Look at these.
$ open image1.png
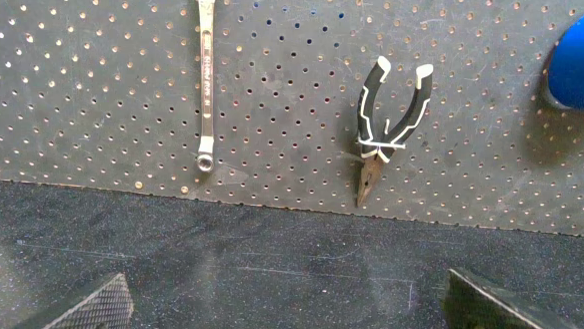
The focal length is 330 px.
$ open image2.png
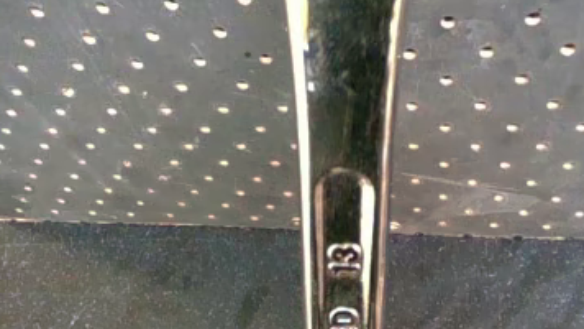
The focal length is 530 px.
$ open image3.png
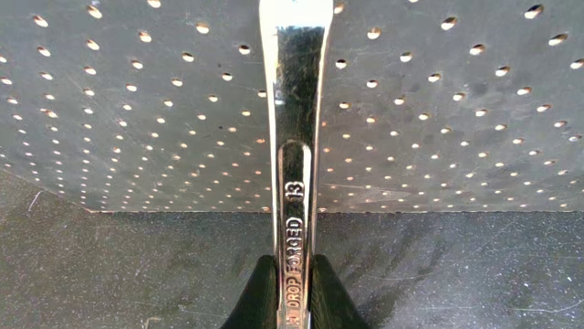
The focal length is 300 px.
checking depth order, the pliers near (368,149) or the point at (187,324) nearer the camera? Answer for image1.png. the point at (187,324)
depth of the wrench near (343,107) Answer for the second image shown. 0.064 m
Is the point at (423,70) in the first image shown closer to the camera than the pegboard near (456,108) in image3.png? no
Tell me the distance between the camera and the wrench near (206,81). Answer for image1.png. 0.312 m
